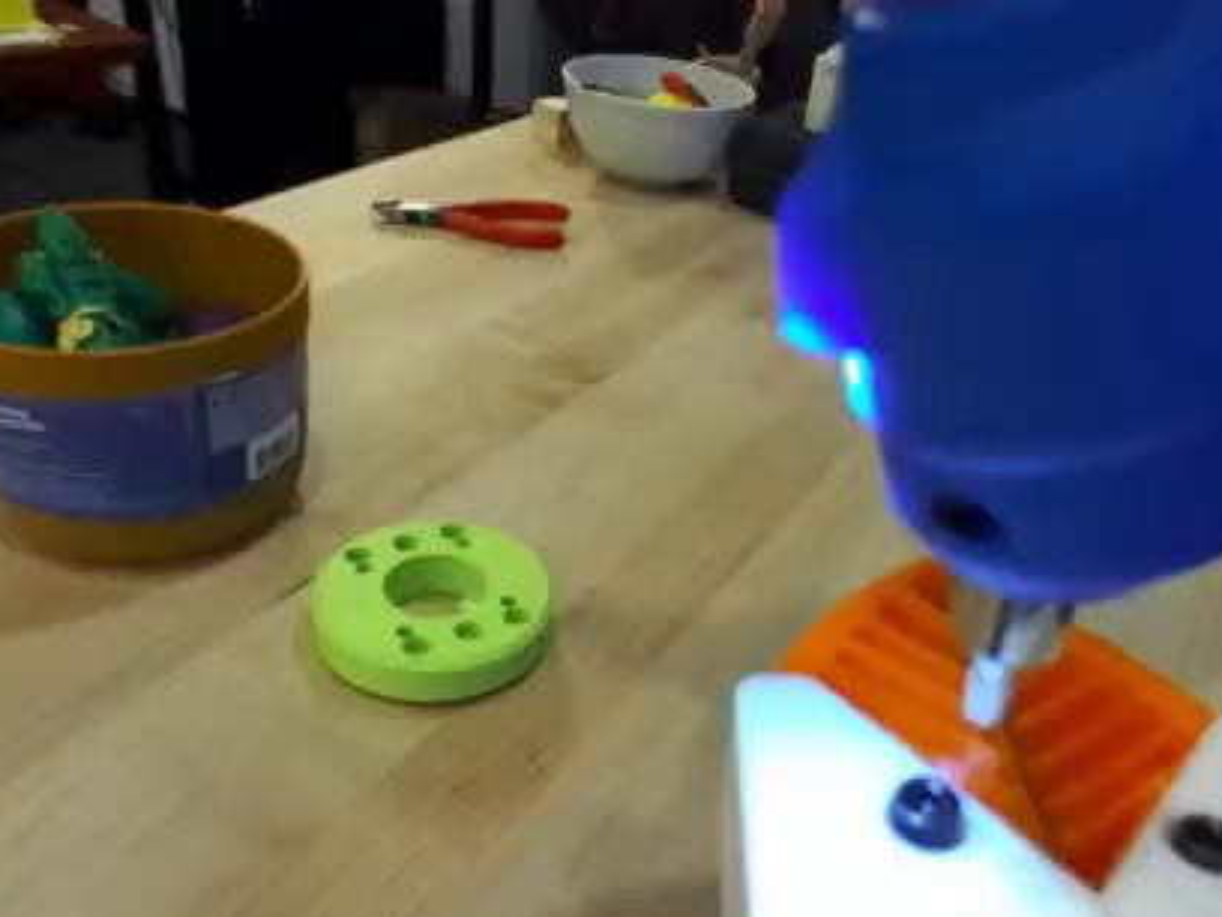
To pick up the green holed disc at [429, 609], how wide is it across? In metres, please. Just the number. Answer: 0.087
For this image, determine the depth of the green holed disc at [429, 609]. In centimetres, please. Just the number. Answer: 42.0
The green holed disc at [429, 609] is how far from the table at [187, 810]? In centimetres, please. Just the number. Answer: 11.5
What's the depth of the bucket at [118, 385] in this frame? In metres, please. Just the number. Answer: 0.368
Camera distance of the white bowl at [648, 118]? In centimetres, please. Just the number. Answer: 80.2
